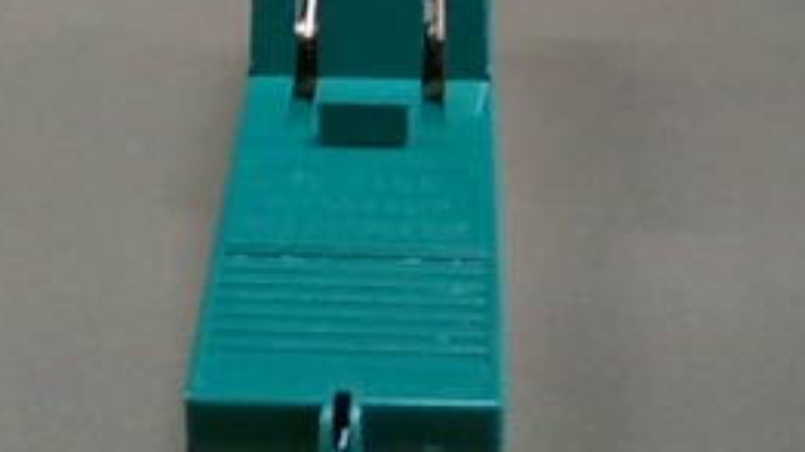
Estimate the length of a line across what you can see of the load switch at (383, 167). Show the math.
Actual size ≈ 4.3 cm
Edges: (228, 167), (499, 167)
Apparent size = 499 − 228 = 271 px
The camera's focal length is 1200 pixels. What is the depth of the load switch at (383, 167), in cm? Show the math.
Depth = focal length × actual size ÷ apparent size = 1200 × 4.3 ÷ 271 = 19.0 cm
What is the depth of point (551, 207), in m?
0.23
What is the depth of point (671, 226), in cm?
22.6
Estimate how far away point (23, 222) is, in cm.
22.3
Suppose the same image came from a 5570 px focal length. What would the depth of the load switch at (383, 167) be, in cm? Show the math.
Depth = focal length × actual size ÷ apparent size = 5570 × 4.3 ÷ 271 = 88.4 cm
